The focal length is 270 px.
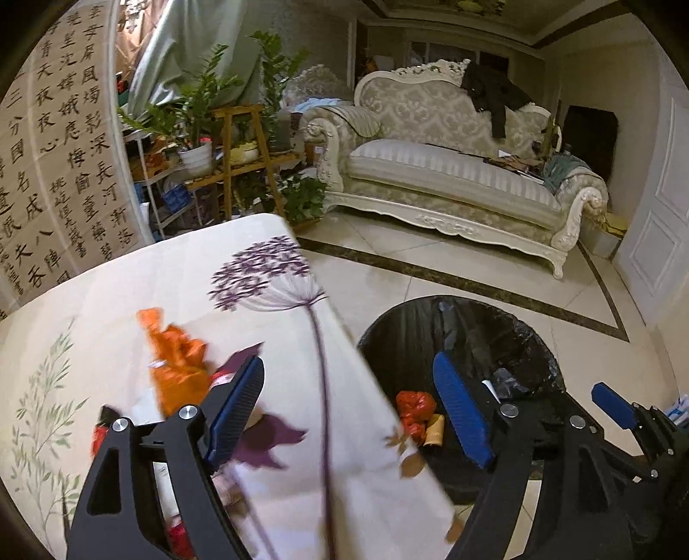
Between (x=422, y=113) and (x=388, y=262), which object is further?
(x=422, y=113)

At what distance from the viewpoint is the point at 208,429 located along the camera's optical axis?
0.066 m

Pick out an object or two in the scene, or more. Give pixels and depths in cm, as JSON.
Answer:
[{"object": "bench", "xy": [129, 276], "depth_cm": 25.8}, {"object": "cream sofa", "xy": [444, 172], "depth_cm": 120.7}]

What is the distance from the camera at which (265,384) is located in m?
0.173

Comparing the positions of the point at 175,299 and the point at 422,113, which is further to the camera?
the point at 422,113

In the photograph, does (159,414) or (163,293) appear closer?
(159,414)

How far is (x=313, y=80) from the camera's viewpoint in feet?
8.264

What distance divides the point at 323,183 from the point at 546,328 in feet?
4.591

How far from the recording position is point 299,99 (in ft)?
7.614

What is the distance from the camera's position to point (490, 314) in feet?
1.134

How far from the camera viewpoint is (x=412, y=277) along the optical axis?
1250mm

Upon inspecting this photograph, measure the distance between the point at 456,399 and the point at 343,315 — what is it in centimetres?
97.4

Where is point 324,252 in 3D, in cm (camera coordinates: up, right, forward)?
(19.1, -11.9, 136.6)

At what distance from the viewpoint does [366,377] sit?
0.180 meters

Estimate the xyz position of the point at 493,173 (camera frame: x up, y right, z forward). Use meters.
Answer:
(0.619, 0.779, 1.157)

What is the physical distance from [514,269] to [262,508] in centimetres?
160.8

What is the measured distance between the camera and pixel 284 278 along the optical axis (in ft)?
0.837

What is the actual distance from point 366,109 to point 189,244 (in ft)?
6.223
